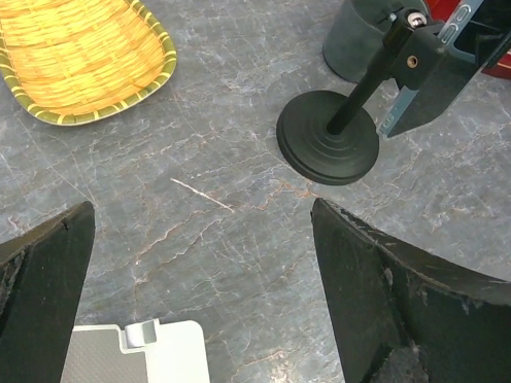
Given the gripper's current pointing direction, how far ahead of the fingertips is the dark cup in inches? around 11.3 in
Which is closer to the hand's fingertips, the white stand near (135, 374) or the yellow tray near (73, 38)? the white stand
Where does the dark cup sit laterally compared with the fingertips in inches? 6.4 in right
